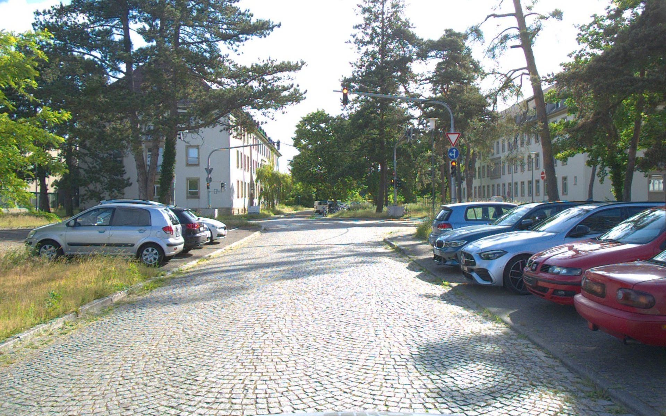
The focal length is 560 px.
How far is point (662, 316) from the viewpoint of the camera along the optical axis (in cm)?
499

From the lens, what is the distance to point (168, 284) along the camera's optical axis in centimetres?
1139

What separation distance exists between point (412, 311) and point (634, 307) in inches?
129

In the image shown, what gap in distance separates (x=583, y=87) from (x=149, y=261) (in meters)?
13.4

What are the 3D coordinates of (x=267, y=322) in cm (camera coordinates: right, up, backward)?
(-91, -145, -720)

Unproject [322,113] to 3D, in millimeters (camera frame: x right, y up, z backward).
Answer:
(-2019, 11324, -72605)

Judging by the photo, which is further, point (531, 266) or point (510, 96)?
point (510, 96)

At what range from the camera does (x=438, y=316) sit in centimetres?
761

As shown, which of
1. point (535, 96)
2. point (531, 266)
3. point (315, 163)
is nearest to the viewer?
point (531, 266)

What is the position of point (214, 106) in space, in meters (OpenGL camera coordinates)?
(-7.27, 5.49, -32.81)

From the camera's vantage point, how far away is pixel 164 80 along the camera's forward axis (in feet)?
104

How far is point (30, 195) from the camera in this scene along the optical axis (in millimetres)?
14190

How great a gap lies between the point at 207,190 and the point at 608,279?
196ft

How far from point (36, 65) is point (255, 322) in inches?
327

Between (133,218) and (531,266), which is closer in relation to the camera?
(531,266)

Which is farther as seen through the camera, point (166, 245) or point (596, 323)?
point (166, 245)

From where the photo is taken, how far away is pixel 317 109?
239 ft

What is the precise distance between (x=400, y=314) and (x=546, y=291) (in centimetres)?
206

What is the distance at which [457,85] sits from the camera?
183 ft

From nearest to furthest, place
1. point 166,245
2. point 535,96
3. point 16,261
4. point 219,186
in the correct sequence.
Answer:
point 16,261 < point 166,245 < point 535,96 < point 219,186

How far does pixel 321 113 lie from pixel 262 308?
216 feet

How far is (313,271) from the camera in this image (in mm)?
12431

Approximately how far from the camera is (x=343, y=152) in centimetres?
5842
